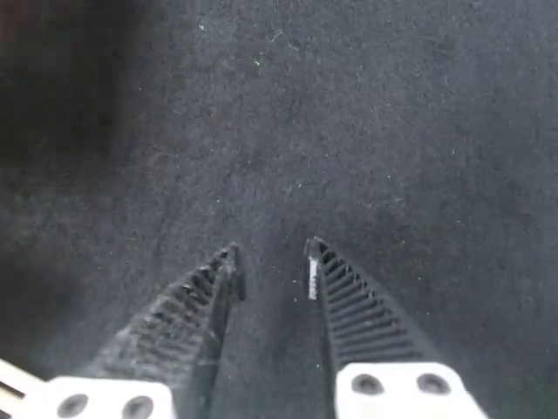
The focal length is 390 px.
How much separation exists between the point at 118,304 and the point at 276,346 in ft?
0.203

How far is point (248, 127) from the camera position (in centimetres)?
15.5

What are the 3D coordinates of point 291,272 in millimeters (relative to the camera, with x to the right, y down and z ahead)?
(7, 27, 154)

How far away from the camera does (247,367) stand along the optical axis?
0.151 m

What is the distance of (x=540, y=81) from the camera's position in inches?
6.45

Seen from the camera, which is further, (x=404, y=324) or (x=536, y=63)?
(x=536, y=63)

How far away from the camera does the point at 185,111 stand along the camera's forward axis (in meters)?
0.155

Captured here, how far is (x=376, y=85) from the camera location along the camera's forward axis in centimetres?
15.9

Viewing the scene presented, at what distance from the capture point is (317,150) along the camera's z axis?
0.156 meters

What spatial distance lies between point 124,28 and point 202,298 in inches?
4.53

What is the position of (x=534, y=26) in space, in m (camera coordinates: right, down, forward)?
(0.109, -0.074, 0.166)

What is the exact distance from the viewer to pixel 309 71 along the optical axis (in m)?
0.158

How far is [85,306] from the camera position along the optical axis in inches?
5.80

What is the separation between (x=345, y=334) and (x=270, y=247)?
0.065 metres

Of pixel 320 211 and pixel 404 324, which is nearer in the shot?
pixel 404 324

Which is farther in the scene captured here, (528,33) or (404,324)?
(528,33)

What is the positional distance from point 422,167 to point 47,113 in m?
0.149

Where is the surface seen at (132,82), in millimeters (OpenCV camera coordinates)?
(-55, -47, 155)

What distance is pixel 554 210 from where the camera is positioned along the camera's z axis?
163 millimetres

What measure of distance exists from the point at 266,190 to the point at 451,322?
9.0 centimetres
